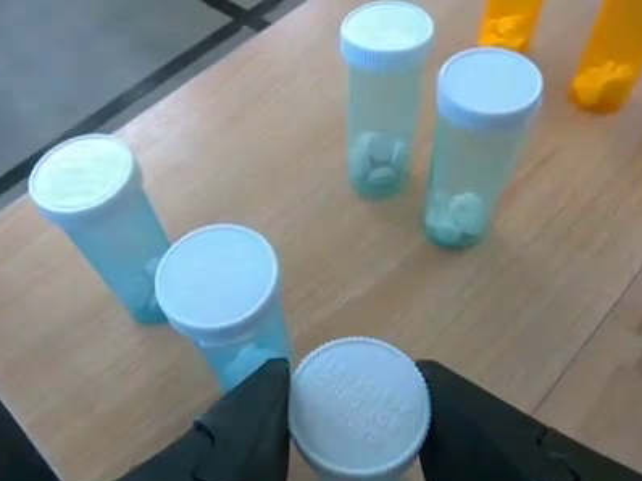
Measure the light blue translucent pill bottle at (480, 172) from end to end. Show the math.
Physical size ≈ 6.0 cm
Edges: (474, 242), (493, 49)
Size in the image = √((493 - 474)² + (242 - 49)²) = 194 px
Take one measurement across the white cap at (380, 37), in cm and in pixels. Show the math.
Physical size ≈ 2.5 cm
Edges: (341, 37), (431, 37)
Size in the image = 431 - 341 = 90 px
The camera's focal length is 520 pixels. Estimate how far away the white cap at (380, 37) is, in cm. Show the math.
Distance = focal length · physical size / size in the image = 520 · 2.5 / 90 = 14.4 cm
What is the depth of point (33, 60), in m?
1.88
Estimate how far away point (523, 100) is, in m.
0.14
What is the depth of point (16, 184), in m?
1.57
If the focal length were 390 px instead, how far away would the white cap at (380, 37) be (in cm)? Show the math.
Distance = focal length · physical size / size in the image = 390 · 2.5 / 90 = 10.8 cm
